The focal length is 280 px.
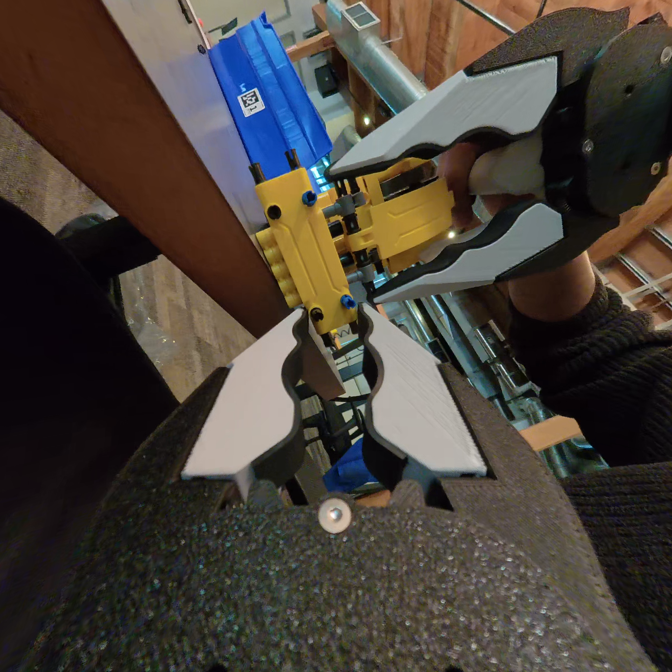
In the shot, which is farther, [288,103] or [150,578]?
[288,103]

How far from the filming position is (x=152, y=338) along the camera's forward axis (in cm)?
51.6

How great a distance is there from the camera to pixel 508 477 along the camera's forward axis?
0.062m

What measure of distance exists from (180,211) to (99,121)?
0.093 ft

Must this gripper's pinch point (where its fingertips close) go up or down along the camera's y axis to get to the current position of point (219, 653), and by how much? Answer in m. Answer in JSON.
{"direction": "down", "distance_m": 0.057}

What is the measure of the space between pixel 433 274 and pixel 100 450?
0.698 ft

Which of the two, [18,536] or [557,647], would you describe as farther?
[18,536]

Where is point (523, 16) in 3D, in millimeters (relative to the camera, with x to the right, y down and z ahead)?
(1721, -2933, 2589)

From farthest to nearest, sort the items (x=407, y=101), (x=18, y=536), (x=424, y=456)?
1. (x=407, y=101)
2. (x=18, y=536)
3. (x=424, y=456)

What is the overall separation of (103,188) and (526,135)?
0.534ft

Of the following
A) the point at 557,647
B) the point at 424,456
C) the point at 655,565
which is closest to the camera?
the point at 557,647

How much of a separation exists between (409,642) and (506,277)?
152 millimetres

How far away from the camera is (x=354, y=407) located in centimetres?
187.2

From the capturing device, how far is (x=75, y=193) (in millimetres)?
1124

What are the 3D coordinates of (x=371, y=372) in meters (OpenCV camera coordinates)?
(0.013, 0.014, 0.104)

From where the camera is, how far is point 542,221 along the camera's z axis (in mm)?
139

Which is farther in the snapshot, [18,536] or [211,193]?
[18,536]

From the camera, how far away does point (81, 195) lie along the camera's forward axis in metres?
1.145

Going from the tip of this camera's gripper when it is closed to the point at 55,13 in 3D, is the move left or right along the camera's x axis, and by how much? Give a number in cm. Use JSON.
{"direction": "left", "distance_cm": 5.2}

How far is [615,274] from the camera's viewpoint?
8.833 feet

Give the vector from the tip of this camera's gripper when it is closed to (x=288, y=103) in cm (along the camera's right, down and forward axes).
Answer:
(-6.3, -29.3, 22.0)

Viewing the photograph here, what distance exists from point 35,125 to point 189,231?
0.041 meters

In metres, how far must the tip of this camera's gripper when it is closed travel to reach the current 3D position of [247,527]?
0.114

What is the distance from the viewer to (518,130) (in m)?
0.123

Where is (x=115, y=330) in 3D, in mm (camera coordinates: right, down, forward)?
(-169, -4, 215)

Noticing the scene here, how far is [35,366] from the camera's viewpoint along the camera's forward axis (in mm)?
154

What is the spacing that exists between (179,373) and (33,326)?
1320 mm
